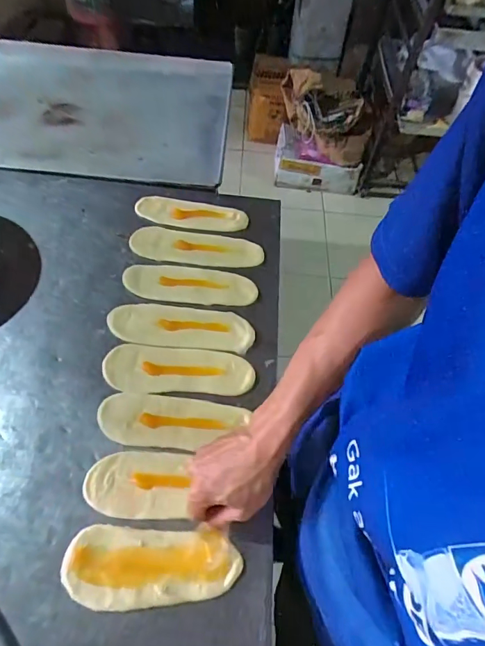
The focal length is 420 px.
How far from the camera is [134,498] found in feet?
1.569

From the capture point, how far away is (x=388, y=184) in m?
2.121

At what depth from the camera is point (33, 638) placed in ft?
1.341

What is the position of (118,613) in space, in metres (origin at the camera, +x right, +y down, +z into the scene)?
(-0.124, 0.291, 0.423)

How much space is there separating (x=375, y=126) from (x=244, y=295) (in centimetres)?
174.3

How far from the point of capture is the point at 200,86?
1.116 m

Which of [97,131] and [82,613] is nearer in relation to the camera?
[82,613]

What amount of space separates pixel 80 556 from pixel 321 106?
78.50 inches

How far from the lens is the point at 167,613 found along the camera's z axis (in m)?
0.429

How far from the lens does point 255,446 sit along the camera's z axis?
1.343 ft

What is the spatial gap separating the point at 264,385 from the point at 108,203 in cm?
41.7

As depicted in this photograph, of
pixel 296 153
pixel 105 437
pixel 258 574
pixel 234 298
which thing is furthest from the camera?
pixel 296 153

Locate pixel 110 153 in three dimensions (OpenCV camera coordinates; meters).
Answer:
(-0.265, -0.339, 0.848)

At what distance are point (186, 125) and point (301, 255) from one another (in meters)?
1.100

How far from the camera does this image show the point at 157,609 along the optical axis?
429 millimetres

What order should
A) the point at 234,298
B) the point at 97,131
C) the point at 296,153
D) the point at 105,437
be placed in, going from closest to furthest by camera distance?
the point at 105,437 → the point at 234,298 → the point at 97,131 → the point at 296,153

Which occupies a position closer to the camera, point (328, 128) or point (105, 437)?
point (105, 437)

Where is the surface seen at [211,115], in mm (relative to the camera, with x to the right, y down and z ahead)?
(-61, -411, 837)

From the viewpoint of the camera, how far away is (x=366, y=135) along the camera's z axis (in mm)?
2086

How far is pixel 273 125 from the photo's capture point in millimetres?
2331

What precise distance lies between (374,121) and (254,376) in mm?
1904

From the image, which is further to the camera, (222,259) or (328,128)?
(328,128)

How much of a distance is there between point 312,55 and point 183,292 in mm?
2194
